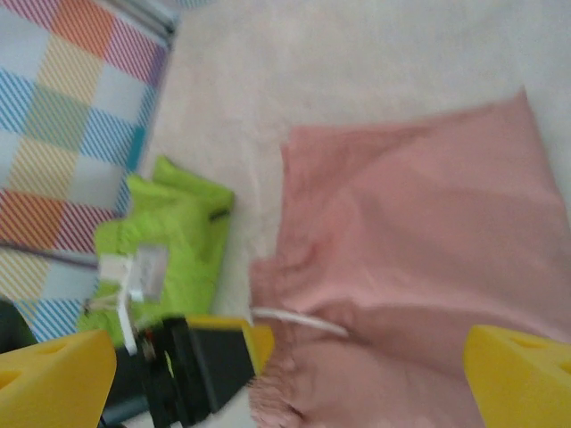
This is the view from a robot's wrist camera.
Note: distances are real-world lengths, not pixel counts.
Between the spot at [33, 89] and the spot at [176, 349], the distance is fifty-three centimetres.
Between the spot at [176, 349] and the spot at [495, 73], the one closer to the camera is the spot at [176, 349].
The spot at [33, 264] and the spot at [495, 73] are sixty-nine centimetres apart.
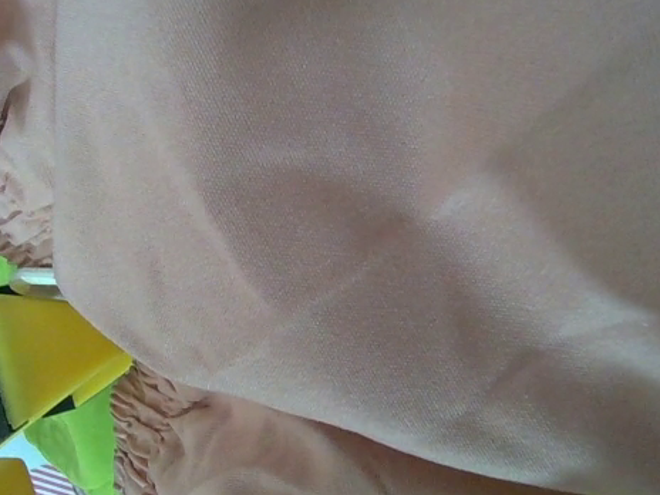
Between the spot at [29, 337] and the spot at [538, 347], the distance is thirteen centimetres.
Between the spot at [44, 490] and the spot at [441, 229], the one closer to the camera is the spot at [441, 229].
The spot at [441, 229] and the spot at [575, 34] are three centimetres apart.
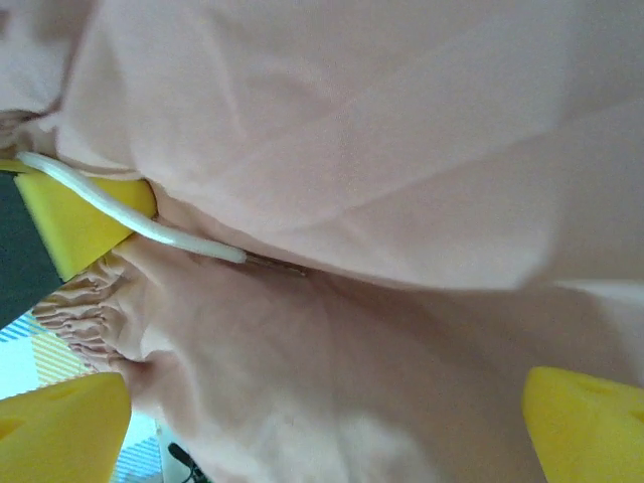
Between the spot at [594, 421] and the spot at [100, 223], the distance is fifteen centimetres.
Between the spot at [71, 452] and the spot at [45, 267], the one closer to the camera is the spot at [71, 452].
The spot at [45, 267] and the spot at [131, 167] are five centimetres apart.
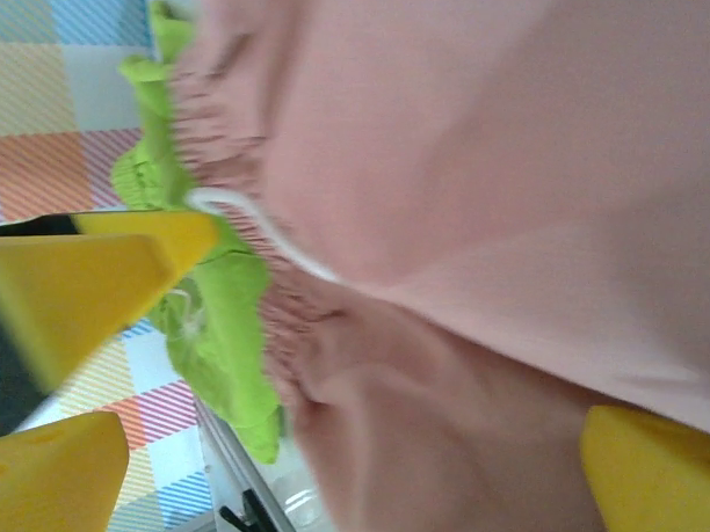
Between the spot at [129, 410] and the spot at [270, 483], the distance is thirty centimetres.
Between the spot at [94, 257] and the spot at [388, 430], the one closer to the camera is the spot at [94, 257].
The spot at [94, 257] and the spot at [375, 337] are eight centimetres apart.
